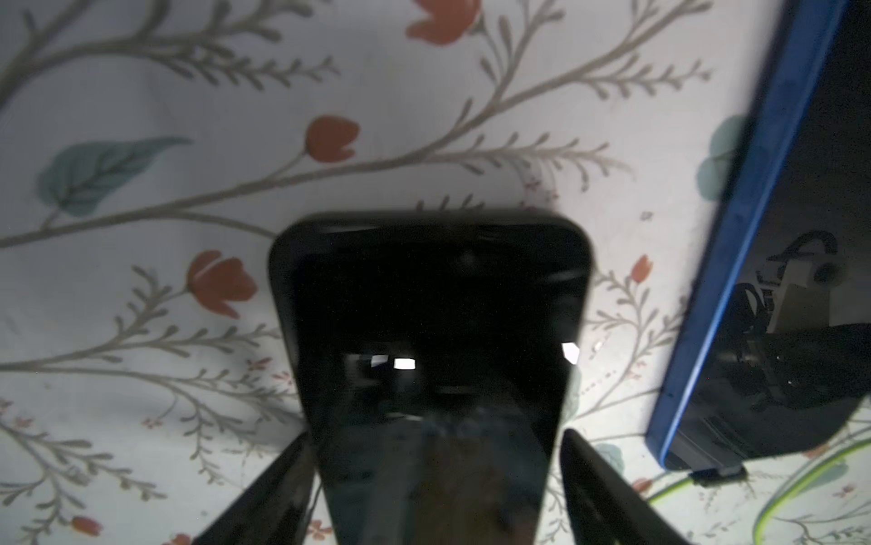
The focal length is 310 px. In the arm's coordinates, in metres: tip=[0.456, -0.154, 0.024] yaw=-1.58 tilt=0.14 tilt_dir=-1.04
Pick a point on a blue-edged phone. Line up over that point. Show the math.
Blue-edged phone: at (766, 377)
Spot straight below the gripper: (433, 433)
Offset right in the image ≈ 0.103 m
Offset up in the image ≈ 0.018 m
Image right, in the arm's axes = (cos(yaw), sin(yaw)) = (cos(-1.58), sin(-1.58)) = (-0.009, -1.000)
Image up, in the arm's axes = (-sin(yaw), cos(yaw)) = (1.000, -0.009)
Move = offset right * image right + offset up * image up = 0.103 * (-0.009, -1.000) + 0.018 * (1.000, -0.009) = (0.017, -0.103) m
Goal = tip + move = (0.456, -0.154) + (0.017, -0.103) = (0.473, -0.257) m
Length of the move = sqrt(0.017^2 + (-0.103)^2) = 0.104 m
Lined up already (within 0.02 m)? 0.104 >= 0.02, so no
